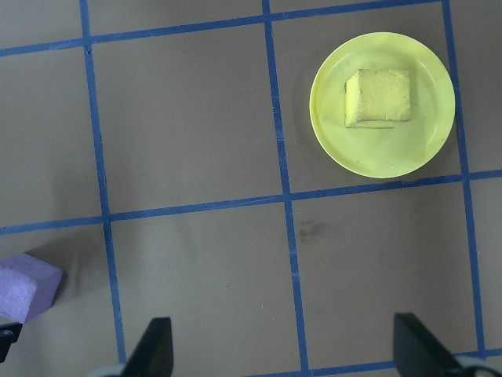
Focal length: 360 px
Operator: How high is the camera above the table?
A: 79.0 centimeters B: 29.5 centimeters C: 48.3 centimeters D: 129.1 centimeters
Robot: C
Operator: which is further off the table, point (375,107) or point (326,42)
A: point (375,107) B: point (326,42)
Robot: A
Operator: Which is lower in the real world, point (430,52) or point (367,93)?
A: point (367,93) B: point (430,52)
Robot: B
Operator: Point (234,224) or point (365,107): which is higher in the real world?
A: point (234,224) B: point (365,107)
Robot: B
